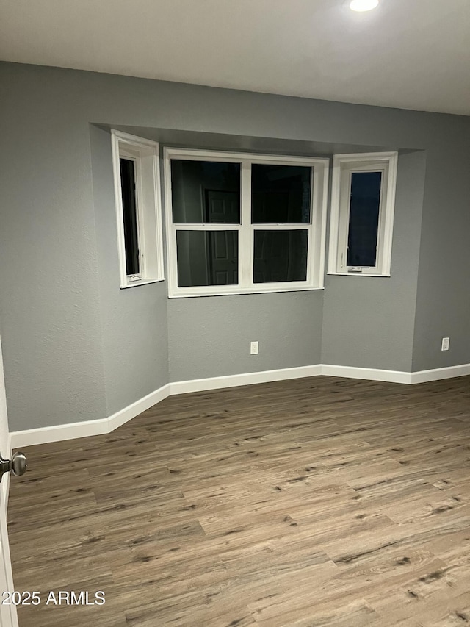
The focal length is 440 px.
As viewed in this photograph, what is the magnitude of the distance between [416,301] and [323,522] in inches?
99.4

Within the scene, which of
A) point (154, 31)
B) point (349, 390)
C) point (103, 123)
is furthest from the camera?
point (349, 390)

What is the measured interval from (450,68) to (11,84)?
2769 mm

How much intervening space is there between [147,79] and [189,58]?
467 mm

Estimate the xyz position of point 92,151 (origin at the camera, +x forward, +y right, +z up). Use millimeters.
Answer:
(2957, -952, 1082)

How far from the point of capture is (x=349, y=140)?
12.1 ft

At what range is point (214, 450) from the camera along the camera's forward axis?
307 cm

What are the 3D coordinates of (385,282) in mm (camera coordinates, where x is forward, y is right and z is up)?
(4223, 1436, 295)

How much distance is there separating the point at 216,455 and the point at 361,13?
8.77 feet

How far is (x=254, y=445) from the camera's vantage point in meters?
3.14

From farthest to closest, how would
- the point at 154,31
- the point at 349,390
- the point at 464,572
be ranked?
the point at 349,390 > the point at 154,31 > the point at 464,572

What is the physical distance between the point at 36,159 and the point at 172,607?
2.62 meters

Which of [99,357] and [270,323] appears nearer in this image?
[99,357]

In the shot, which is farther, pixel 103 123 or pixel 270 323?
pixel 270 323

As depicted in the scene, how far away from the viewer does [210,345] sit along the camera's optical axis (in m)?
4.08

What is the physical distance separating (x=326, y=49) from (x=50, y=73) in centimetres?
170

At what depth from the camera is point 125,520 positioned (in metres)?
2.33

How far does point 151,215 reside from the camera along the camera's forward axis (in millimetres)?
3662

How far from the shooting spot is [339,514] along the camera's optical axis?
2.37 metres

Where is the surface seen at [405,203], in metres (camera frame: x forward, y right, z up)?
(4.03, 1.56, 1.00)

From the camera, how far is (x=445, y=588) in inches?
73.8

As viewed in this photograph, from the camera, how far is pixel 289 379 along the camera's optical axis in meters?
4.44

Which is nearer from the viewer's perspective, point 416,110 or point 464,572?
point 464,572
